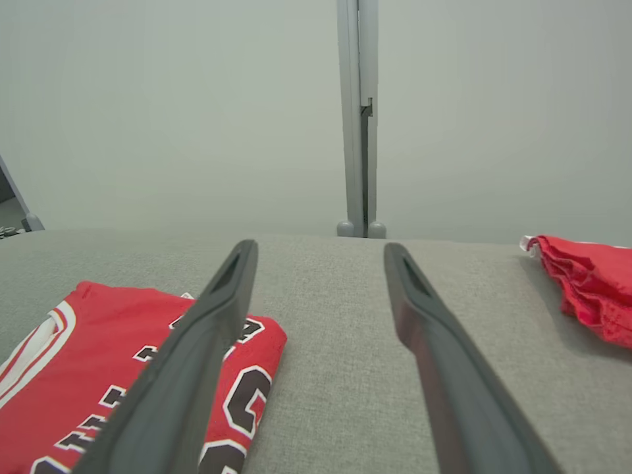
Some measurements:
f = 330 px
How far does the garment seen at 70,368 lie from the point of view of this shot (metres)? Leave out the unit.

0.220

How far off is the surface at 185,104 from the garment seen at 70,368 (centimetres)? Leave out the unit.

60.8

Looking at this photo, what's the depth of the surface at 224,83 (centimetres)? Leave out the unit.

64.7

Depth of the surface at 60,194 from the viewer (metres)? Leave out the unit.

0.917

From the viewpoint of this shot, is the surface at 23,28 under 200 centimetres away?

Yes.

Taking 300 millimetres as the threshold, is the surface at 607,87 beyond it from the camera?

Yes.

